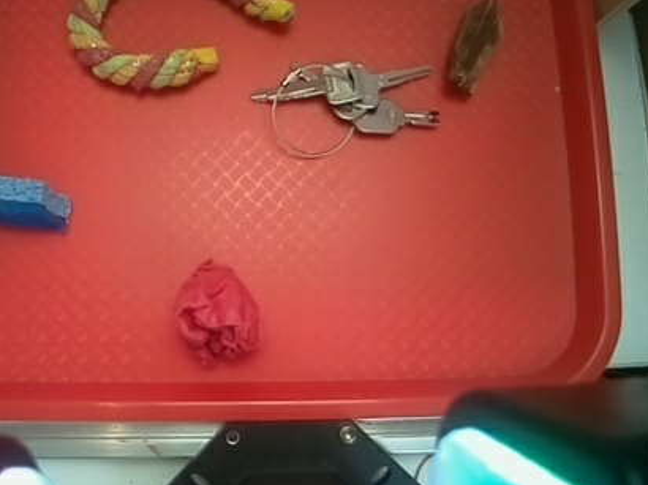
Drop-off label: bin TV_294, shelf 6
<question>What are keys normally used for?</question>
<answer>Opening locks</answer>
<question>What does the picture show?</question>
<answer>A red tray seen from above holds a few small items, including keys on a ring, a twisted multicoloured piece, a blue block and a crumpled red ball.</answer>
<question>In this picture, how far from the camera is the metal keys at [348, 93]? In cm, please.</question>
<answer>29.6cm</answer>
<question>Range to the red plastic tray at [247, 400]? In cm, please.</question>
<answer>26.1cm</answer>
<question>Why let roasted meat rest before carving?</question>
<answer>Resting helps the meat keep its juices when it is cut.</answer>
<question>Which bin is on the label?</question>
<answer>TV_294</answer>
